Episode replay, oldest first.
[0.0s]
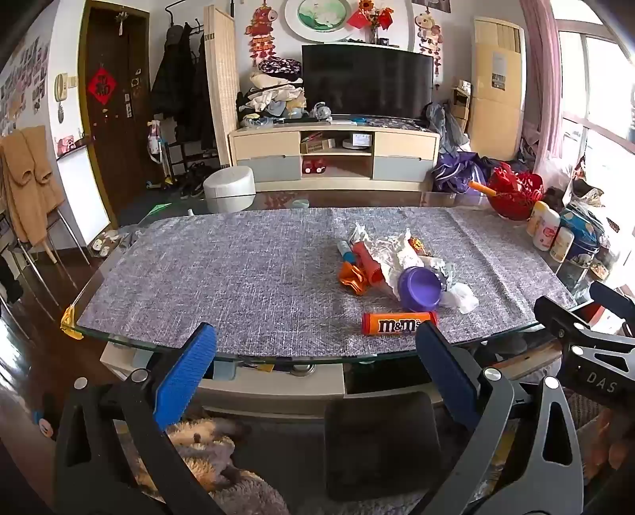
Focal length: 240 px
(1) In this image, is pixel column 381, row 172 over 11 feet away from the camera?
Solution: No
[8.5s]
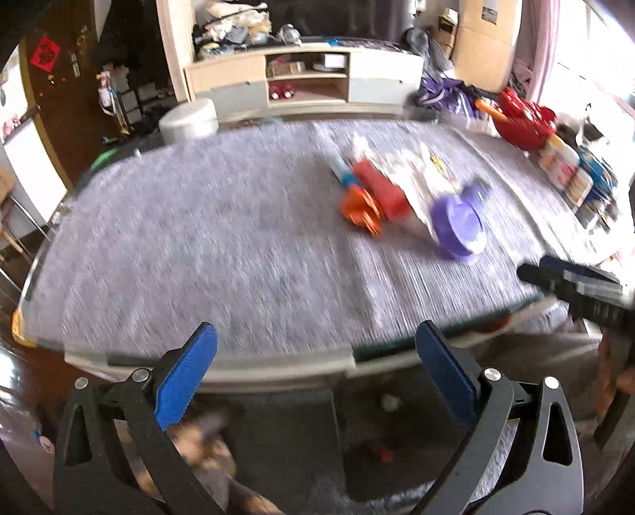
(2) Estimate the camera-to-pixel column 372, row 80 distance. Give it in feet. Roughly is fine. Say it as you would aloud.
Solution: Four feet
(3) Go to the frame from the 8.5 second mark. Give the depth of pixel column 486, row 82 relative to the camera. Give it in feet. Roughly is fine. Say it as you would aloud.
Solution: Four feet
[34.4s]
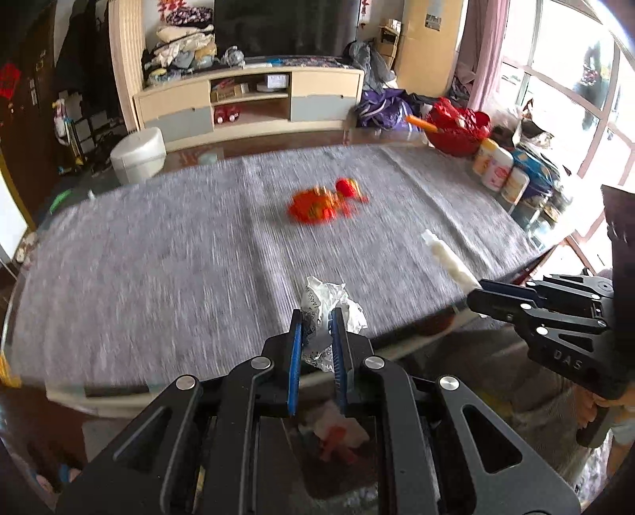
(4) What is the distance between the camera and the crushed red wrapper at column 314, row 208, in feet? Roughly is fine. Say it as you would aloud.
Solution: One foot
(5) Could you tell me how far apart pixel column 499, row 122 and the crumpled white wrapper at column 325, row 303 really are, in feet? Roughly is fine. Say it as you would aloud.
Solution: Three feet
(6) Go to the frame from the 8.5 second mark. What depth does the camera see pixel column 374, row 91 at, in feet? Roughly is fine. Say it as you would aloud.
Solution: Four feet
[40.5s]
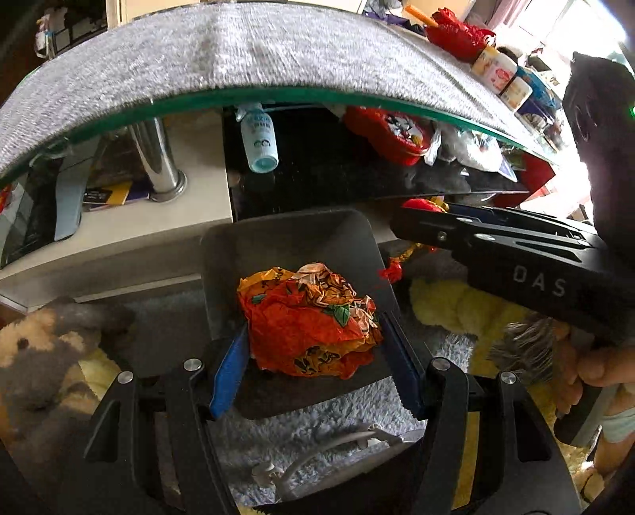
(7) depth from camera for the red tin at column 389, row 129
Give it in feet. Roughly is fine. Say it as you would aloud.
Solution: One foot
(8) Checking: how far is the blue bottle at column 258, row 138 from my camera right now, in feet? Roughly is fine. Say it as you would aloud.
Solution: One foot
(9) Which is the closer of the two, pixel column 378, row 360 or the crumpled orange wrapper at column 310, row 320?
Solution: The crumpled orange wrapper at column 310, row 320
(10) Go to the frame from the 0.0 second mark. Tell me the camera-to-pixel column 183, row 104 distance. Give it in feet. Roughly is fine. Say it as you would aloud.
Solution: Five feet
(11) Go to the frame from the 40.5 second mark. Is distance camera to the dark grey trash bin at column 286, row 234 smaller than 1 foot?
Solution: Yes
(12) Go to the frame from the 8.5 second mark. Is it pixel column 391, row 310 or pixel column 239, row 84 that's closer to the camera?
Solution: Pixel column 391, row 310
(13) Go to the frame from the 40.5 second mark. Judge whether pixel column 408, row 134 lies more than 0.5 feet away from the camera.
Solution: Yes
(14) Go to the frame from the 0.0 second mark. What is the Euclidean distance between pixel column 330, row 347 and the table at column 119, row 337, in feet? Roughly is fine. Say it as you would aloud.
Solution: One foot
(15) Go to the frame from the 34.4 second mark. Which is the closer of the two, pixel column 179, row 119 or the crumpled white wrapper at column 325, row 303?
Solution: The crumpled white wrapper at column 325, row 303
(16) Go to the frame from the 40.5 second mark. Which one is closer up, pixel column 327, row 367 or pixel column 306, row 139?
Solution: Pixel column 327, row 367
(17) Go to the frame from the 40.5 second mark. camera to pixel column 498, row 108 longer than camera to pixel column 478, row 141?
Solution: No
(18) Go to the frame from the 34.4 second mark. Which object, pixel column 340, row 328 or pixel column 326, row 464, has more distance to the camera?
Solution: Pixel column 326, row 464
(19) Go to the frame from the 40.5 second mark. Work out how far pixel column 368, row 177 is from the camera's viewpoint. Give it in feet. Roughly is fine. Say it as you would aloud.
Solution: One foot
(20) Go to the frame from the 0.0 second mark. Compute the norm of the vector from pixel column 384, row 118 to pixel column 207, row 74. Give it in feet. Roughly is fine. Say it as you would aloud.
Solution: Five feet
